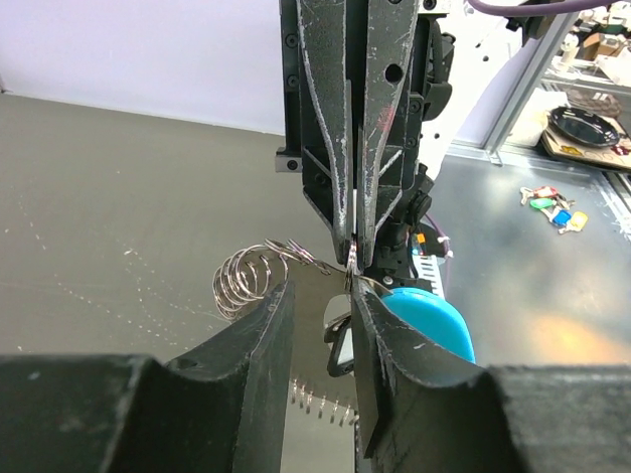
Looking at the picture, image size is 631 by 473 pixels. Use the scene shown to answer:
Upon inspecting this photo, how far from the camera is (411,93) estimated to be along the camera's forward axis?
0.20m

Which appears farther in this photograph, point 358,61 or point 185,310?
point 185,310

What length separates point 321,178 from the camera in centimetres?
20.1

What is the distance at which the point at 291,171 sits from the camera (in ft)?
0.71

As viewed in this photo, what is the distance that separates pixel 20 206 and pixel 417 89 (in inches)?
23.44

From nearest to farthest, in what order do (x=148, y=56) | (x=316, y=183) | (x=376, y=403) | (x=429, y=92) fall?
1. (x=376, y=403)
2. (x=316, y=183)
3. (x=429, y=92)
4. (x=148, y=56)

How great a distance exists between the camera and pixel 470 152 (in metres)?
0.81

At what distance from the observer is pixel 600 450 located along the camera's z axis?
29 millimetres

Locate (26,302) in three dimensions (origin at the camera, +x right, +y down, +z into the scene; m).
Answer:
(-0.344, 0.078, 0.465)

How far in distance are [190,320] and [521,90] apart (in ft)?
2.29

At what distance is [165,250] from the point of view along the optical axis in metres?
0.54

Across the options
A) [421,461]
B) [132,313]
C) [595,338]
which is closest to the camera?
[421,461]

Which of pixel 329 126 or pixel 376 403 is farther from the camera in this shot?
pixel 329 126

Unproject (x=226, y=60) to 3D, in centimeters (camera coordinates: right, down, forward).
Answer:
(-16.1, -31.9, 71.4)

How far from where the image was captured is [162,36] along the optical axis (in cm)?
69.2

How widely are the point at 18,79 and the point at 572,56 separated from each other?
1.35 meters

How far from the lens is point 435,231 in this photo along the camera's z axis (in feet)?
2.09

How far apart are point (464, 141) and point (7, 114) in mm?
869

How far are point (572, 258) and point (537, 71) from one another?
1.108 ft

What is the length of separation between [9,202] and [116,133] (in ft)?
0.69

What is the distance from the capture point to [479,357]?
0.50m

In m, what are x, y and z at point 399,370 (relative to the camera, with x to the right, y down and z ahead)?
(0.015, 0.023, 0.068)

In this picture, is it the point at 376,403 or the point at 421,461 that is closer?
the point at 421,461
